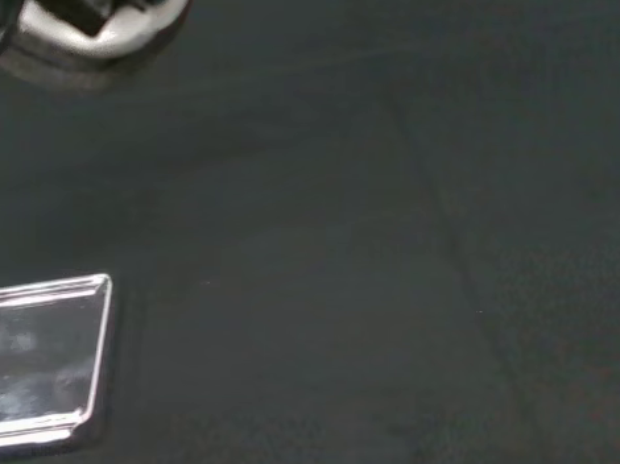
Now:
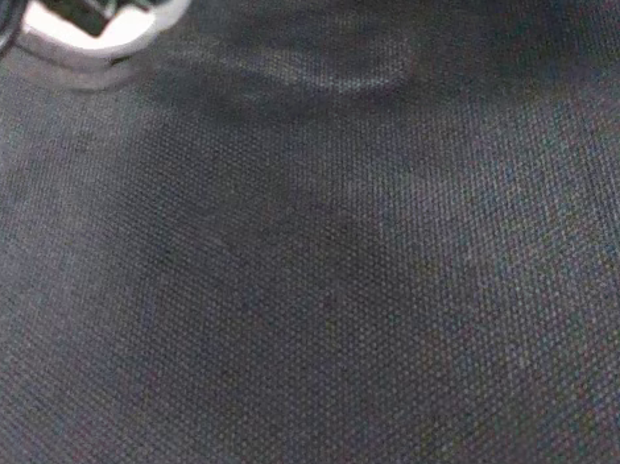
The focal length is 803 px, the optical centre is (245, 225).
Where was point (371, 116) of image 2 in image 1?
[451, 383]
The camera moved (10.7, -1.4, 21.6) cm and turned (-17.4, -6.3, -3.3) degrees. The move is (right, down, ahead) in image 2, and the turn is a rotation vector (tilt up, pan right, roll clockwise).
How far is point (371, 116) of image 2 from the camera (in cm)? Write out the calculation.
Match in image 1: (451, 383)
Lens distortion: small
Corrected for the turn = (451, 383) rotated by (17.4, 6.3, 3.3) degrees = (542, 152)
Disparity in x = 542 − 371 = 171 px
Pixels from centre = 542 − 245 = 297 px
Depth = (focal length × move right − pixels from centre × move ahead) ÷ disparity = (803 × 10.7 − 297 × 21.6) ÷ 171 = (8592.1 − 6415.2) ÷ 171 = 2176.9 ÷ 171 = 12.7 cm
